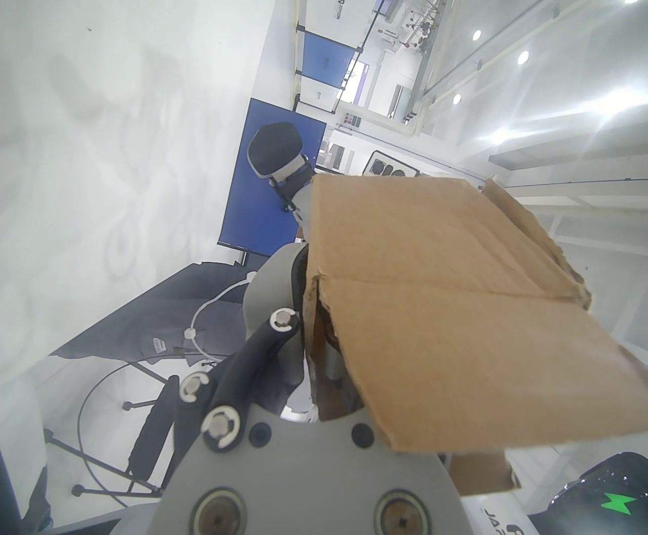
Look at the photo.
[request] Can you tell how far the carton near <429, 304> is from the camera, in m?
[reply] 0.082 m
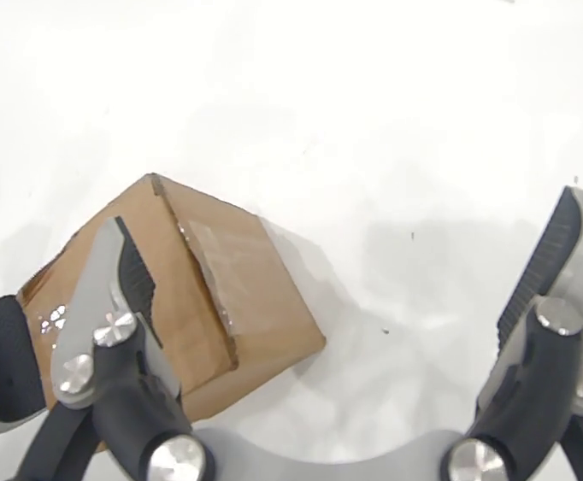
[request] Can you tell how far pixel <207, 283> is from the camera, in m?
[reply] 0.140 m
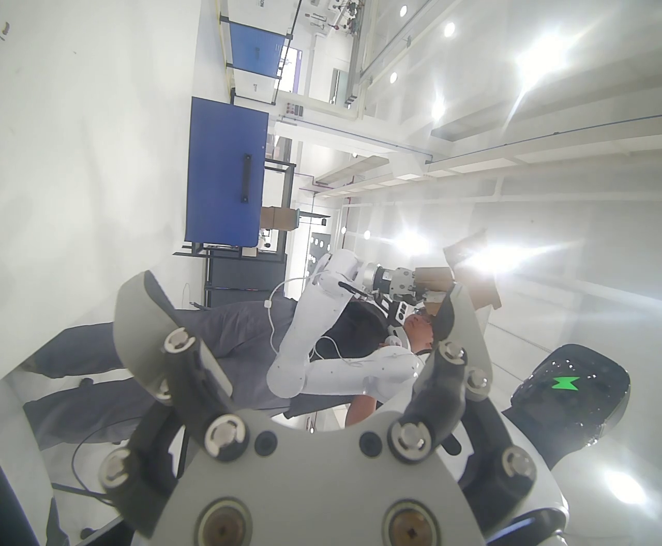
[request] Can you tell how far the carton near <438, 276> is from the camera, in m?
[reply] 0.496 m
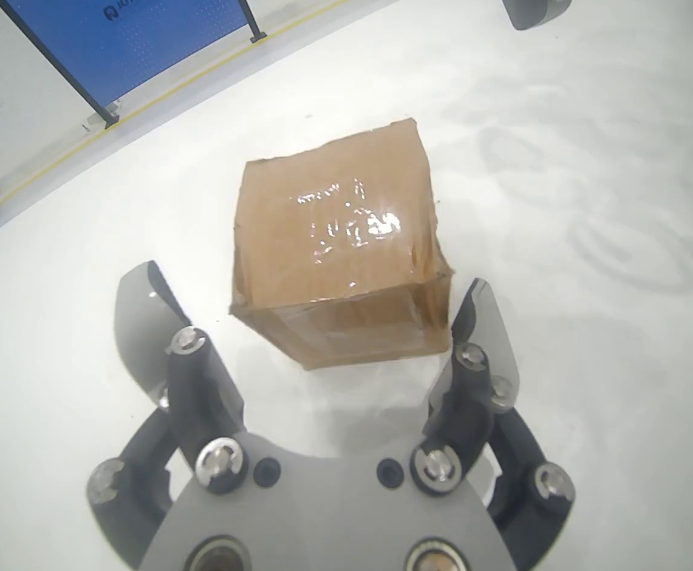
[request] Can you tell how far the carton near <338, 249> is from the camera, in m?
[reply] 0.097 m
